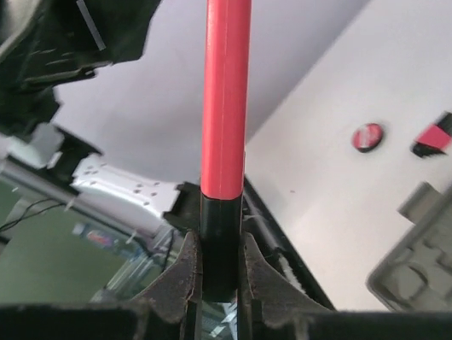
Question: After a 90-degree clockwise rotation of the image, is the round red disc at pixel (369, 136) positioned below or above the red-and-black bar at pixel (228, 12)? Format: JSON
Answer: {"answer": "below"}

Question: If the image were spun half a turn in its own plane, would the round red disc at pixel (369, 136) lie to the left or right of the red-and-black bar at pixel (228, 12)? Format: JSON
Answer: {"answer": "left"}

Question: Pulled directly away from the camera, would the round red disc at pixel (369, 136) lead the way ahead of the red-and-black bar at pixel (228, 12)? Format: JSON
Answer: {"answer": "yes"}

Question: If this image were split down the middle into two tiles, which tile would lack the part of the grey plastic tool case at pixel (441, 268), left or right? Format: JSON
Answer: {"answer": "left"}

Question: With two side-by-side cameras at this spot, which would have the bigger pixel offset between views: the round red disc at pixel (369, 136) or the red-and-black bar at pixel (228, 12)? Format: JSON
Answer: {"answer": "the red-and-black bar"}

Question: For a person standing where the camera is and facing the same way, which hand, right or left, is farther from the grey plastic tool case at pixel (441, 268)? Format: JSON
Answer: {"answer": "left"}

